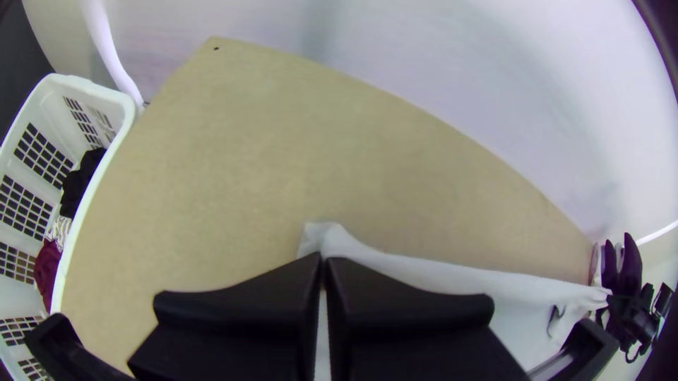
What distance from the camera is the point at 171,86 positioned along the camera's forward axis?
0.745ft

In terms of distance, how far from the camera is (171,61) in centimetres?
40.7

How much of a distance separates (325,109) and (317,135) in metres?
0.037

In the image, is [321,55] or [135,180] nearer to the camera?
[135,180]

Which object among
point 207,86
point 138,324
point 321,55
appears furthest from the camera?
point 321,55

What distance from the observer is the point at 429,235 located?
22.8cm

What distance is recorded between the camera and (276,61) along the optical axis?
0.265 metres

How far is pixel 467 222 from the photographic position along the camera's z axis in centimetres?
24.4

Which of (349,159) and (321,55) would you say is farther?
(321,55)

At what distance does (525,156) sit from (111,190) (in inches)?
25.48

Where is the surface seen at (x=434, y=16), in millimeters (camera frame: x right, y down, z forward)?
(150, -238, 233)

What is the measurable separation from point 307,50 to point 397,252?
0.334 metres

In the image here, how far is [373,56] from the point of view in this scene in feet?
1.072

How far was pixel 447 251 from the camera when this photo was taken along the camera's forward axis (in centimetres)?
22.7

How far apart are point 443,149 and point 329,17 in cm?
24.5

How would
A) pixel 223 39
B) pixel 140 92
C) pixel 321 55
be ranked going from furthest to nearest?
pixel 140 92 > pixel 321 55 > pixel 223 39

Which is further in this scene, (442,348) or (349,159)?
(349,159)

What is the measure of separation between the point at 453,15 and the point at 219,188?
0.350 meters

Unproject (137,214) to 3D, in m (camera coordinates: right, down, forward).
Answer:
(-0.170, 0.018, 0.177)

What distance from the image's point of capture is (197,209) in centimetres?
19.2

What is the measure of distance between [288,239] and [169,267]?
108mm

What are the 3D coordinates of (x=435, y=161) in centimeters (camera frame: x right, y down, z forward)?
(13.2, -3.9, 26.1)

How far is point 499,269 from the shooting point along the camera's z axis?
0.233 m
